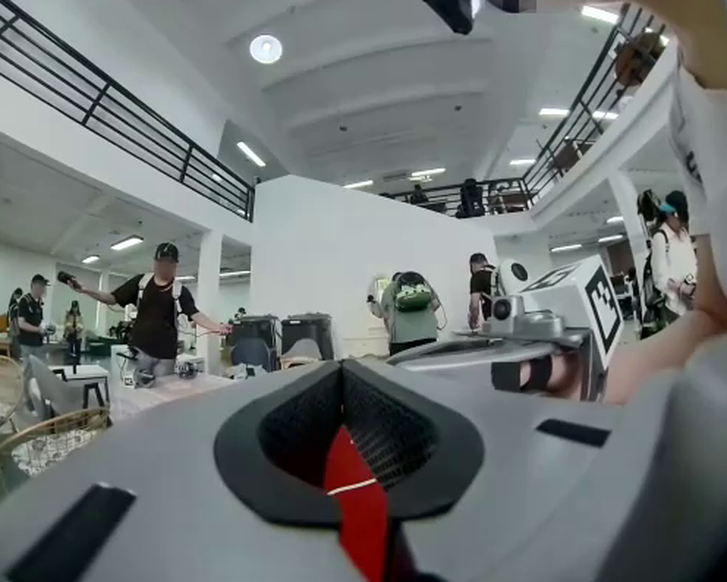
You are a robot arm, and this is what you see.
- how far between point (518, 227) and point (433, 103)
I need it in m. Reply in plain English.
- The segment joining point (518, 227) and point (433, 103) has a length of 3.74 metres.
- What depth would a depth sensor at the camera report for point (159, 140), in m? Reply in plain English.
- Relative to the camera, point (159, 140) sits at a depth of 1.81 metres.
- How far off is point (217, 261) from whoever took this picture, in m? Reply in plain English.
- Seen from the camera, point (217, 261) lies at a depth of 2.88 metres.
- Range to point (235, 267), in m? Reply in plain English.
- The estimated depth of point (235, 267) from the camera is 5.00 metres.
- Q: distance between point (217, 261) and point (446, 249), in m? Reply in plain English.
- The straight-line distance between point (217, 261) and point (446, 249) is 3.44 metres.
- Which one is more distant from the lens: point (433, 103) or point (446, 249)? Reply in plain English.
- Comparing point (433, 103) with point (446, 249), the object at greater depth is point (433, 103).
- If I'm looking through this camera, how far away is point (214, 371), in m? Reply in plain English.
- The photo places point (214, 371) at a depth of 2.72 metres.
